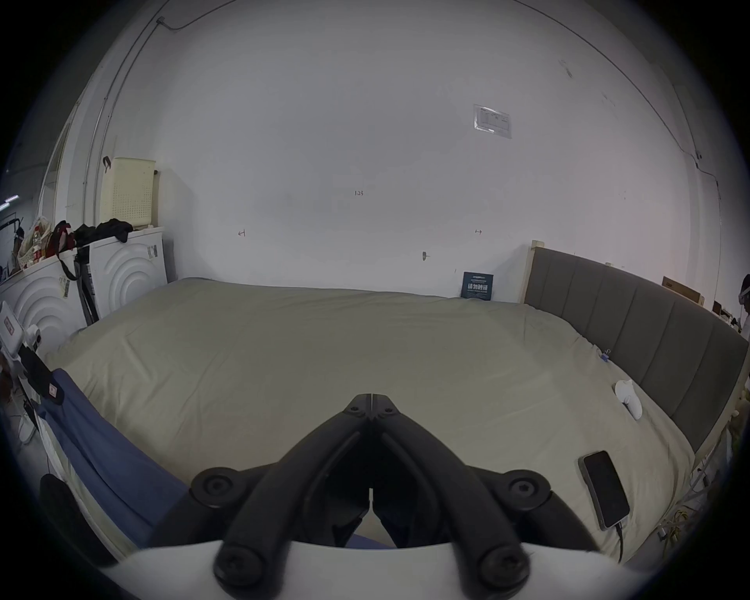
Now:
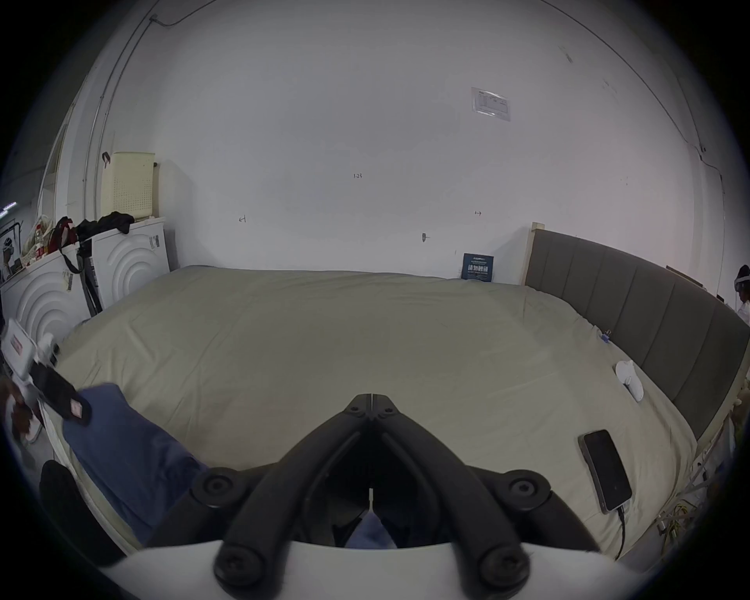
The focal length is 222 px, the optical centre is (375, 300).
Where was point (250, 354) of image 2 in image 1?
[251, 378]
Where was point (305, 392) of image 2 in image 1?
[309, 419]
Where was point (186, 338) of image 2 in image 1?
[185, 357]
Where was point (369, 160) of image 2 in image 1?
[371, 178]
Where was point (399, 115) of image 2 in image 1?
[401, 132]
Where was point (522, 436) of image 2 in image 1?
[524, 460]
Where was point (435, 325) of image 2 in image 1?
[437, 349]
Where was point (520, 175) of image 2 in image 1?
[520, 193]
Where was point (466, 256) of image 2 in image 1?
[466, 274]
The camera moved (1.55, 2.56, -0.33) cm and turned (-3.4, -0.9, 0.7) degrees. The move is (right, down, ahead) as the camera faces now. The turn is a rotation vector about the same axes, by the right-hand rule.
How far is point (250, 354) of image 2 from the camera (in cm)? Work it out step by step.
Match in image 1: (251, 378)
Lens distortion: too large to triangulate
Estimated depth: about 41.7 cm
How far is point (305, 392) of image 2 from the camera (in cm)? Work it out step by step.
Match in image 1: (309, 419)
Lens distortion: too large to triangulate
Estimated depth: about 34.6 cm
